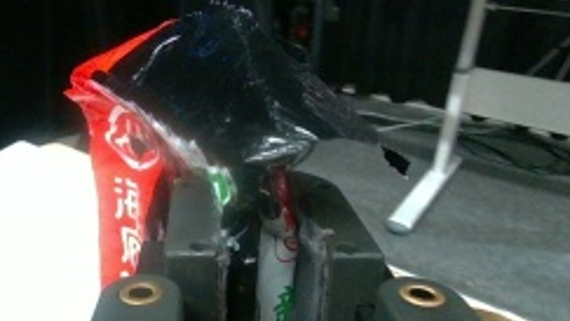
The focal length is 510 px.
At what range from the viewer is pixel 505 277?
1484 millimetres

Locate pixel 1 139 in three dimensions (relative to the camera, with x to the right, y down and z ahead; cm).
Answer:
(-84.2, -6.6, 141.0)

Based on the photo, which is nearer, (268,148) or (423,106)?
(268,148)

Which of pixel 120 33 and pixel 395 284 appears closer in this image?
pixel 395 284

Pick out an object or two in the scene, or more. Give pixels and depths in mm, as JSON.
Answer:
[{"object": "crumpled bag", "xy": [209, 97], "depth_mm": 106}]

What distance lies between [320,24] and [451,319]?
1.639 meters

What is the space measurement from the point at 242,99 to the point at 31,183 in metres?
0.632

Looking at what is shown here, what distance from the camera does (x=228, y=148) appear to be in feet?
0.305

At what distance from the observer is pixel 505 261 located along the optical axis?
1539 mm

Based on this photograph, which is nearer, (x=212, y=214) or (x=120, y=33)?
(x=212, y=214)

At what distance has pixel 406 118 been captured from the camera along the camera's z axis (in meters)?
2.255

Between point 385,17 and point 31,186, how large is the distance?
184.1 cm

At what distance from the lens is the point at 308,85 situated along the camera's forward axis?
10.9cm

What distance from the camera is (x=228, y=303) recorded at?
0.289ft

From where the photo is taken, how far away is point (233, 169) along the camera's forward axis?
91mm

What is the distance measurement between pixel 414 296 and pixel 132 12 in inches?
66.03

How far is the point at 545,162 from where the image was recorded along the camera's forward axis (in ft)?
6.584

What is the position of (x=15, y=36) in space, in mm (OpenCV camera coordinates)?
(-774, -361, 1383)
